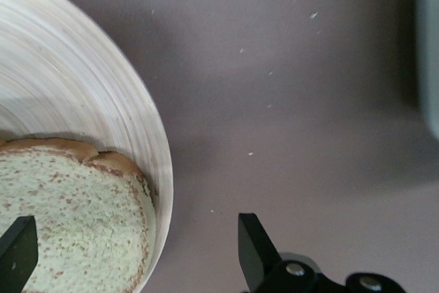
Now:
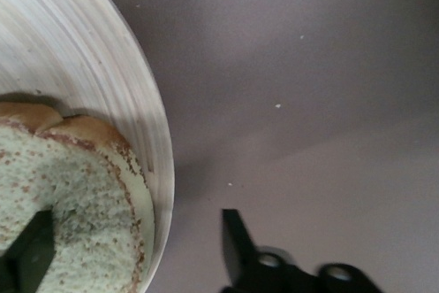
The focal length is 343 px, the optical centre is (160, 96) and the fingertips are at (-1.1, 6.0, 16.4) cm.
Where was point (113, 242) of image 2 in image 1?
[127, 243]
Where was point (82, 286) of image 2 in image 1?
[100, 276]
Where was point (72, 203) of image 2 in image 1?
[101, 213]
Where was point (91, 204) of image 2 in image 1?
[114, 214]
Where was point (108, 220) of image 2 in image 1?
[125, 227]
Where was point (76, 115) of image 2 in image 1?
[108, 151]
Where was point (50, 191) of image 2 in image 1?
[87, 204]
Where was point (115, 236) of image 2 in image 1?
[129, 239]
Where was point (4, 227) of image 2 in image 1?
[49, 228]
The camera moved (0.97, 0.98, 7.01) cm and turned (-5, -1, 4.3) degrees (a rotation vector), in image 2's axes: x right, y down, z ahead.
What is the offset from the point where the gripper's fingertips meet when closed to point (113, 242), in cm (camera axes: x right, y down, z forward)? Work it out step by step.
Same point in image 1: (127, 243)
Lens distortion: small
Corrected for the turn = (127, 243) rotated by (5, 1, -4.3) degrees = (144, 210)
Parallax in y = 210 - 242 = -32 px
Pixels from centre = 210 - 96 = 114 px
Depth = (focal length * move down - pixels from centre * move ahead) / parallax = (343 * 0.98 - 114 * 7.01) / (-32) = (336.14 - 799.14) / (-32) = -463 / (-32) = 14.5 cm
Right of the camera = (x - centre x) * depth / focal length = (113 - 160) * 14.5 / 343 = -2.0 cm
Down from the camera = (y - centre y) * depth / focal length = (242 - 96) * 14.5 / 343 = 6.2 cm
Offset = (right, down, depth) - fingertips = (-2.0, 6.2, 14.5) - (-1.1, 6.0, 16.4) = (-0.9, 0.2, -1.9) cm
Is that point where the fingertips would close? yes
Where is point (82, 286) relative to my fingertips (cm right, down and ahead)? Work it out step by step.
Same point in image 1: (100, 276)
Lens distortion: small
Corrected for the turn = (100, 276) rotated by (5, 1, -4.3) degrees = (120, 243)
Parallax in y = 243 - 286 = -43 px
Pixels from centre = 243 - 96 = 147 px
Depth = (focal length * move down - pixels from centre * move ahead) / parallax = (343 * 0.98 - 147 * 7.01) / (-43) = (336.14 - 1030.47) / (-43) = -694.33 / (-43) = 16.1 cm
Right of the camera = (x - centre x) * depth / focal length = (82 - 160) * 16.1 / 343 = -3.7 cm
Down from the camera = (y - centre y) * depth / focal length = (286 - 96) * 16.1 / 343 = 8.9 cm
Offset = (right, down, depth) - fingertips = (-3.7, 8.9, 16.1) - (-1.1, 6.0, 16.4) = (-2.6, 2.9, -0.3) cm
Is that point where the fingertips would close? no
